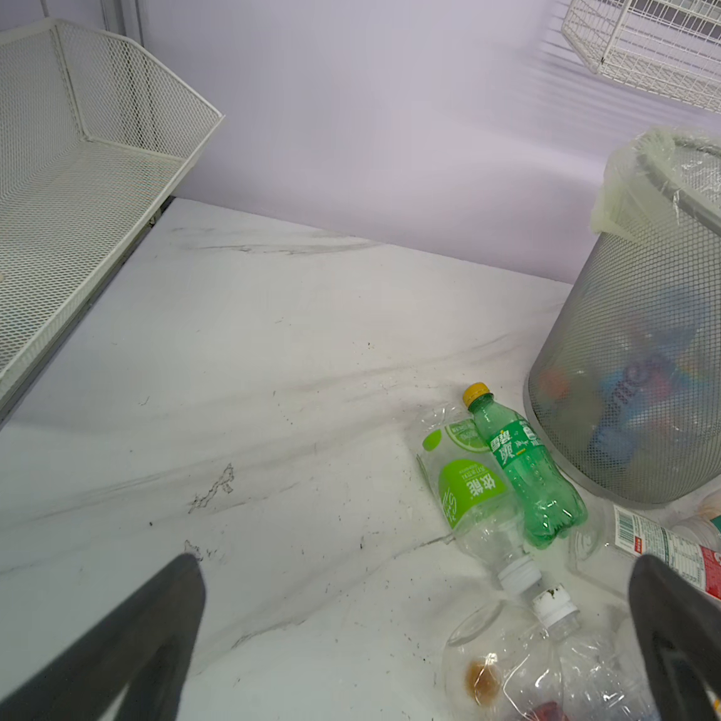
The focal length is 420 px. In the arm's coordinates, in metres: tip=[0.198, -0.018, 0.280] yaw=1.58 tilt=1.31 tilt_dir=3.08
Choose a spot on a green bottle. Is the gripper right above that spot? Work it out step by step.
Green bottle: pixel (554, 510)
Spot straight below the gripper: below the picture
Offset right in the picture ≈ 0.181 m
Offset up in the picture ≈ 0.145 m
Picture right, in the arm's axes = (cos(yaw), sin(yaw)) = (cos(1.58), sin(1.58)) = (-0.009, 1.000)
Picture up, in the arm's axes = (-sin(yaw), cos(yaw)) = (-1.000, -0.009)
Move = offset right × picture right + offset up × picture up = 0.181 × (-0.009, 1.000) + 0.145 × (-1.000, -0.009) = (-0.147, 0.180) m
Target = tip + move = (0.198, -0.018) + (-0.147, 0.180) = (0.051, 0.162) m
Distance to move = √((-0.147)² + 0.180²) = 0.232 m
Lined up (within 0.02 m)? 0.232 ≥ 0.02, so no
